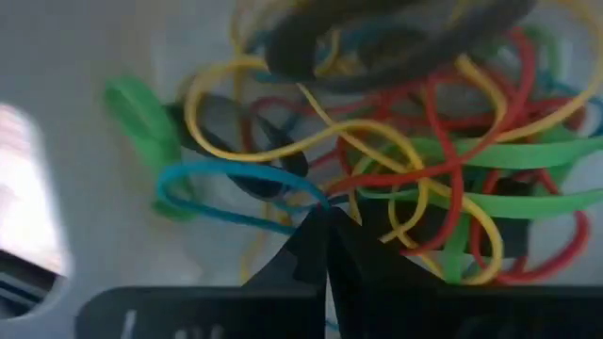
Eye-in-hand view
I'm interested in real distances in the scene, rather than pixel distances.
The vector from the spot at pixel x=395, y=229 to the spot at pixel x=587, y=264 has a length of 7.7 cm.
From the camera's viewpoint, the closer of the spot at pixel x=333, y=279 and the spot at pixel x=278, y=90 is the spot at pixel x=333, y=279.
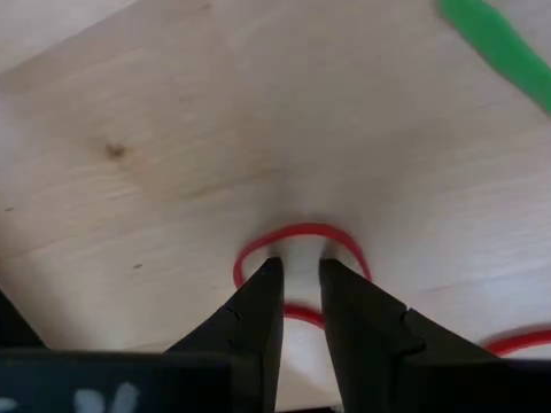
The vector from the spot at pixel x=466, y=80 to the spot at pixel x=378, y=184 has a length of 2.7 cm.
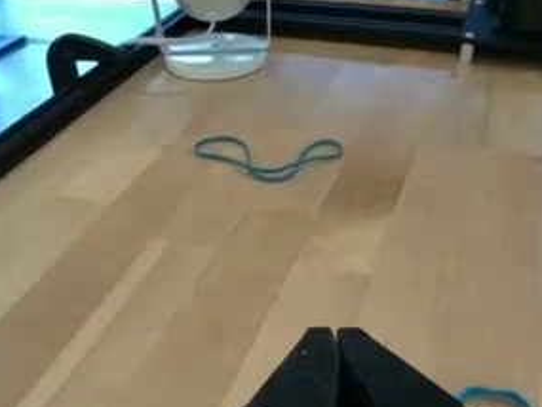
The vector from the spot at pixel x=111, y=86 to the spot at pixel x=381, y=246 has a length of 33.2 cm.
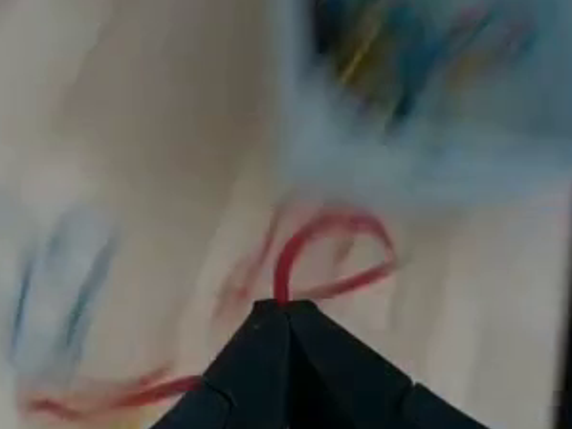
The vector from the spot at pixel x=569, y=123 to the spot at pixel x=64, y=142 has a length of 23.7 cm.
